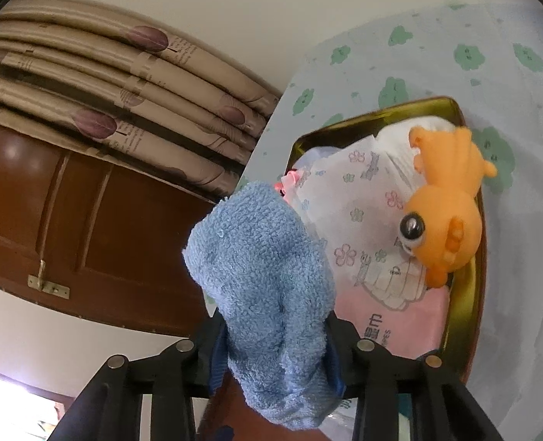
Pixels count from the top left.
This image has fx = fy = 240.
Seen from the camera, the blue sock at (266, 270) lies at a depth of 3.8 inches.
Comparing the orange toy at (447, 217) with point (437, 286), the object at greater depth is point (437, 286).
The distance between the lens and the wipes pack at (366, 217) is 5.6 inches.
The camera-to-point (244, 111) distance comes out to 27.1 inches.
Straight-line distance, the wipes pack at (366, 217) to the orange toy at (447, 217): 2.4 inches.
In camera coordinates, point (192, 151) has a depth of 25.8 inches.
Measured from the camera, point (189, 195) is 32.5 inches away.
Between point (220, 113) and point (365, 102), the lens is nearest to point (365, 102).
